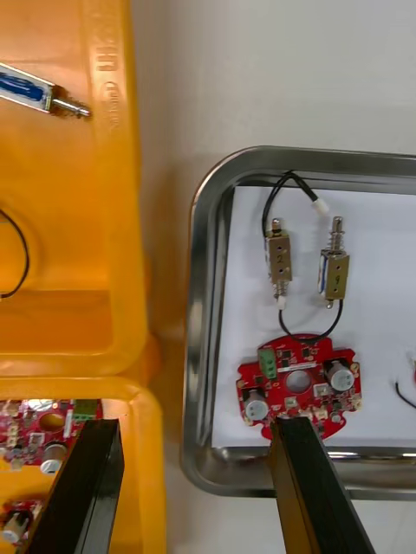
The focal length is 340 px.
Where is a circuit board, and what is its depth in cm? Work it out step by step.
Location: (321, 383)
Edge pixels: (237, 386), (360, 386)
Apparent size = 360 - 237 = 123 px
Actual size ≈ 9.3 cm
Depth = focal length * actual size / apparent size = 340 * 9.3 / 123 = 25.7 cm
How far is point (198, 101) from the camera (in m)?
0.193
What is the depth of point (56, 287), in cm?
22.9
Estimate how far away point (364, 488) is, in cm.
26.4
